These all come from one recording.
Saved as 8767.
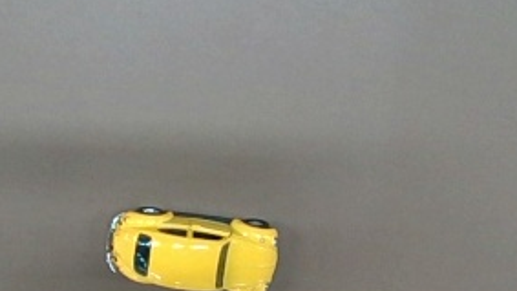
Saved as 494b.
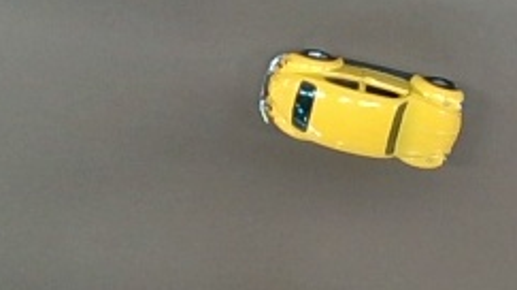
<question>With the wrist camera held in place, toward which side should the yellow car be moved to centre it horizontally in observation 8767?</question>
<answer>Right.</answer>
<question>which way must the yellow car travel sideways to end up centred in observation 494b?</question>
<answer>Left.</answer>
